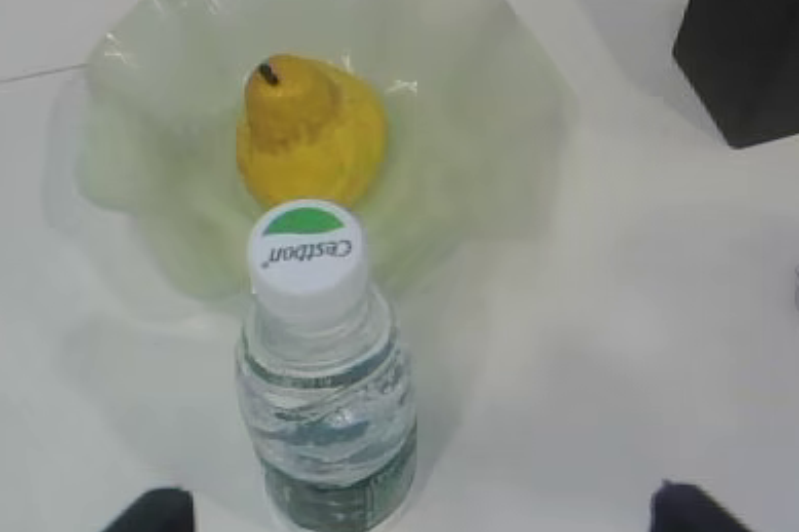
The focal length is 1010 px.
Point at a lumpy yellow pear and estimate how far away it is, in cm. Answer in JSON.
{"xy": [309, 138], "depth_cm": 43.2}
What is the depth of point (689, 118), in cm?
51.9
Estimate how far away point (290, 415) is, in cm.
29.9
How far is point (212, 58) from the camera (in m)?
0.502
